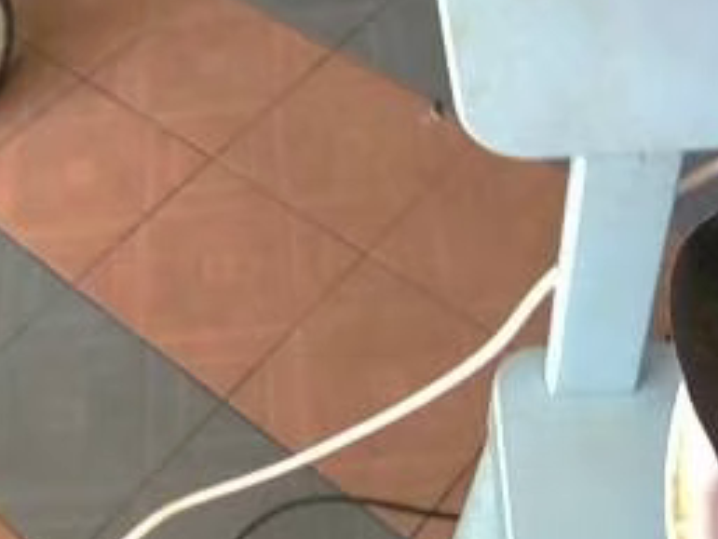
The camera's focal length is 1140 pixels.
the spot at (395, 76)-the spot at (479, 509) closer to camera = the spot at (479, 509)
depth reading for the spot at (118, 99) = 1.10 m
which farther the spot at (428, 487) vs the spot at (79, 118) = the spot at (79, 118)
range to the spot at (15, 185) = 1.05 m
the spot at (15, 185) distance from the spot at (479, 509) = 0.58 m
